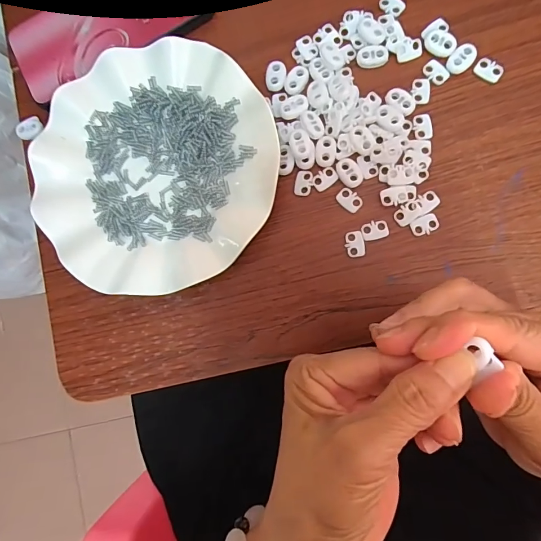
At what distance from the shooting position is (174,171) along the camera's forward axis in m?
0.290

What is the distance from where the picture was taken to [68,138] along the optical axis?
29.6 cm

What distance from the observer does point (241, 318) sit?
0.916ft

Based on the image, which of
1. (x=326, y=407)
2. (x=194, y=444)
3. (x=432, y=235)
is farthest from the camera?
(x=194, y=444)

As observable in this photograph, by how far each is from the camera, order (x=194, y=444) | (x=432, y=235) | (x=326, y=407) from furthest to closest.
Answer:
(x=194, y=444)
(x=432, y=235)
(x=326, y=407)

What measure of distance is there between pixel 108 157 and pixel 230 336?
17.1 cm

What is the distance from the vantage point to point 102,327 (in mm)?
295

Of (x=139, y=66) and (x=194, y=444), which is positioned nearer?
(x=139, y=66)

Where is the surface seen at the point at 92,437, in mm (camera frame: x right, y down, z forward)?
(-401, 375, 843)

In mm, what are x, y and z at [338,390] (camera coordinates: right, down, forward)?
(33, 57, 179)

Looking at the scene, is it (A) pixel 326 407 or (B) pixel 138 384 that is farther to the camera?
(B) pixel 138 384

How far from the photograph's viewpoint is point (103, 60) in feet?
0.953

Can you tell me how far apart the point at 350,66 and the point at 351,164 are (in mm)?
78

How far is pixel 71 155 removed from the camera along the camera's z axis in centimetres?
29.5

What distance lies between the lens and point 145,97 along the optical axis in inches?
11.47

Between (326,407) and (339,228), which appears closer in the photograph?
(326,407)

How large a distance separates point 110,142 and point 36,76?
8.7 cm

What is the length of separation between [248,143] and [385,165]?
0.332 ft

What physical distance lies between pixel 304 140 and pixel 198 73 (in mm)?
97

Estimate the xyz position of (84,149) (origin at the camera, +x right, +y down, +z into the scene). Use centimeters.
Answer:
(-14.8, -9.6, 29.6)

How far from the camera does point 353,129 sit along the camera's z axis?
10.67 inches

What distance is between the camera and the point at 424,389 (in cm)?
15.0

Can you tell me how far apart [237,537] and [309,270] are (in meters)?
0.167
